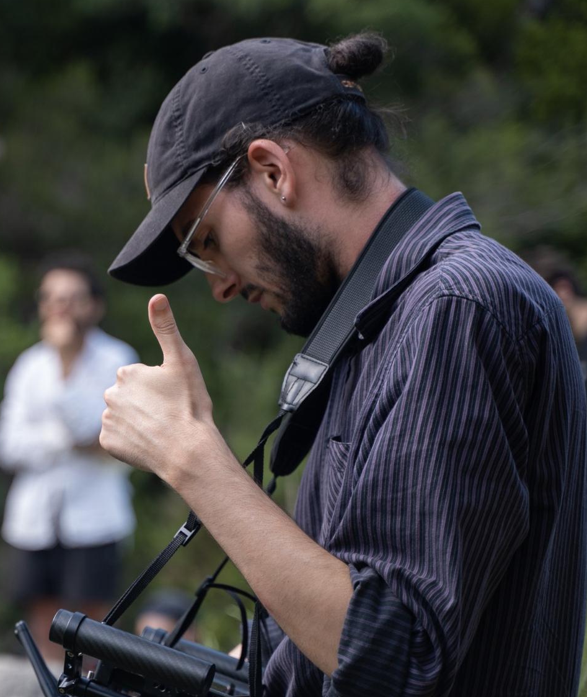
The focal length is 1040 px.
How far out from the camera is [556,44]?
266 inches

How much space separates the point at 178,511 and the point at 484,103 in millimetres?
3763

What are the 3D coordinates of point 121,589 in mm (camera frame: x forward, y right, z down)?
(7287, -1216, 1701)

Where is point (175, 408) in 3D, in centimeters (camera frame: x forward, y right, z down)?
(147, -17, 9)

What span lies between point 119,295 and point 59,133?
5.37ft

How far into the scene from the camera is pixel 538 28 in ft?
22.8

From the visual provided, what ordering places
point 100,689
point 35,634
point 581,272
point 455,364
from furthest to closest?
point 581,272
point 35,634
point 100,689
point 455,364

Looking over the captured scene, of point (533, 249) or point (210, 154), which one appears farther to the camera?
point (533, 249)

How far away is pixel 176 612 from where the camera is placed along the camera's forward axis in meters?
4.33

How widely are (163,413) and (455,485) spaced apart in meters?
0.45

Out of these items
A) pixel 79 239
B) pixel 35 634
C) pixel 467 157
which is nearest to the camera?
pixel 35 634

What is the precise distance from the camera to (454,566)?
3.96ft

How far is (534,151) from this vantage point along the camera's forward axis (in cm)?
743

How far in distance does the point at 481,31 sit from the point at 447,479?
739cm

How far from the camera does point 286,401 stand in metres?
1.60

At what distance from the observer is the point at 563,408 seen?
1.38 metres

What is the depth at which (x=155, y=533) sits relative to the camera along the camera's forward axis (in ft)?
24.1

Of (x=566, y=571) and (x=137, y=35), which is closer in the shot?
(x=566, y=571)

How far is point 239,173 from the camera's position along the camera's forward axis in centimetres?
164

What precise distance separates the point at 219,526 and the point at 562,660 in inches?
20.6

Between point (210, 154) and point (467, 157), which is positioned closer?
point (210, 154)

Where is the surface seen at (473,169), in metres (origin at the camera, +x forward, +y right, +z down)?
(7.69, 1.32, -1.31)

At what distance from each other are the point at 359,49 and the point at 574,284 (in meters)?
2.81
